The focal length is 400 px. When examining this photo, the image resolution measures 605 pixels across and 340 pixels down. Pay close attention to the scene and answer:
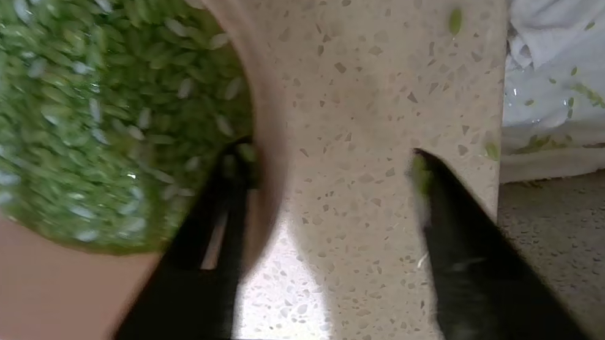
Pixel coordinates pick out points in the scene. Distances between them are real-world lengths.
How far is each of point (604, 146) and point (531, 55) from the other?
0.400 ft

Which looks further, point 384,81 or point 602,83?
point 602,83

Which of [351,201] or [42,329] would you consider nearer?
[42,329]

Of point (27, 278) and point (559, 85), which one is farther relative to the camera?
point (559, 85)

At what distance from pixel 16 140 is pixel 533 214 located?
1.161ft

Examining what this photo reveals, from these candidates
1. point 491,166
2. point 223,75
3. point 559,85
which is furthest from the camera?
point 559,85

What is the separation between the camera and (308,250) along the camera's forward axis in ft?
0.543

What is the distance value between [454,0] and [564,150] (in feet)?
1.050

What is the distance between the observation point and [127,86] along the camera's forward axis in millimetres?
118

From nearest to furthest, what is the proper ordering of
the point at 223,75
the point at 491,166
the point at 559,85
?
the point at 223,75
the point at 491,166
the point at 559,85

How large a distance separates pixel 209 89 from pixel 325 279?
0.096 m

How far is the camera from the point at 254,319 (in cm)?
17.6

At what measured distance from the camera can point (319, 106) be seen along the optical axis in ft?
0.467

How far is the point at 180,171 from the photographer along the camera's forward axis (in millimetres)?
128

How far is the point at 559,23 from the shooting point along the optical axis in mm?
340

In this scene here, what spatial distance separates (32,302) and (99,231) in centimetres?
3.0

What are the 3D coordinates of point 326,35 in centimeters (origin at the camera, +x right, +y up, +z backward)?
(0.8, 4.5, -13.3)

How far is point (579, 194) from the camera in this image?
0.347 meters

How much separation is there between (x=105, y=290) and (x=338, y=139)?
98mm

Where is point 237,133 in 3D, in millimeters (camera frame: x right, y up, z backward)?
(-21, 12, -125)

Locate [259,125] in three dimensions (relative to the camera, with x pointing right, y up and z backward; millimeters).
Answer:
(-13, 14, -124)

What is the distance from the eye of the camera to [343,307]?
0.176 meters

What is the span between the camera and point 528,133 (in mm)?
370
